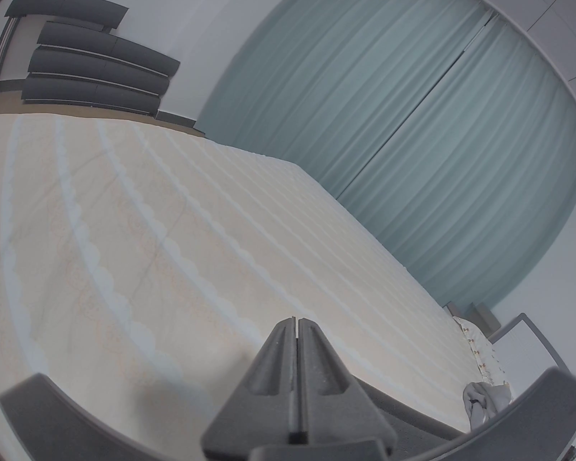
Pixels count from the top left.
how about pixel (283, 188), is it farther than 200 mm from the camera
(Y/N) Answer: Y
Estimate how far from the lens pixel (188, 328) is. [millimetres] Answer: 132
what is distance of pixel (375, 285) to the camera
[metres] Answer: 0.453
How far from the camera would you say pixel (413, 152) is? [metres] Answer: 1.051
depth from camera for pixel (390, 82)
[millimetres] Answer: 976
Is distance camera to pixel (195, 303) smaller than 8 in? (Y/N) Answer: Y
